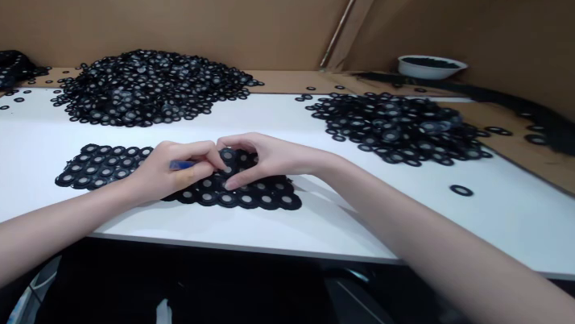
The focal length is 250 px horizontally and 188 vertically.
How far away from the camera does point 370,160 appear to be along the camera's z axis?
45.5cm

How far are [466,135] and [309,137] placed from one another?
205 millimetres

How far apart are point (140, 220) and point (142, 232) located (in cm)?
1.8

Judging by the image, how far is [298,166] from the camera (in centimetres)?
31.2

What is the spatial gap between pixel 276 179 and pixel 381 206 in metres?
0.106

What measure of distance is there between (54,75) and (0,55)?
155mm

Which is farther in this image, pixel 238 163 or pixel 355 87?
pixel 355 87

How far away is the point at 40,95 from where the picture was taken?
377mm

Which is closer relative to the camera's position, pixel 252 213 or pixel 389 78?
pixel 252 213

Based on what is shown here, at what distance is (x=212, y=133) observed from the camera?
0.418 meters

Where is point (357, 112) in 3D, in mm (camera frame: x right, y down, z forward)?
(111, -114, 514)

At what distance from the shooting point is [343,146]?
0.471 metres

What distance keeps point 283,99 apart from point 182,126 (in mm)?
246

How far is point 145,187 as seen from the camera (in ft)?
0.797

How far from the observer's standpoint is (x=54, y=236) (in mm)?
191

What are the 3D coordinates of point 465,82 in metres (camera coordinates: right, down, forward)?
(0.364, -0.246, 0.760)

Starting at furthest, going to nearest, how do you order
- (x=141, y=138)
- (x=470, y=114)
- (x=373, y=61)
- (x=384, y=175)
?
(x=373, y=61) → (x=470, y=114) → (x=384, y=175) → (x=141, y=138)

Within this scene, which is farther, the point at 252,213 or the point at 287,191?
the point at 287,191

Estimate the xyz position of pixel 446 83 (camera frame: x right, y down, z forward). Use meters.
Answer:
(0.328, -0.242, 0.746)

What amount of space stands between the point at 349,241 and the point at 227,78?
435 mm

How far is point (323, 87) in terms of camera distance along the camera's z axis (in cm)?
64.3

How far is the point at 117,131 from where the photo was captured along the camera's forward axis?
0.356m

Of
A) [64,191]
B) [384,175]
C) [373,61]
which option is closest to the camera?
[64,191]
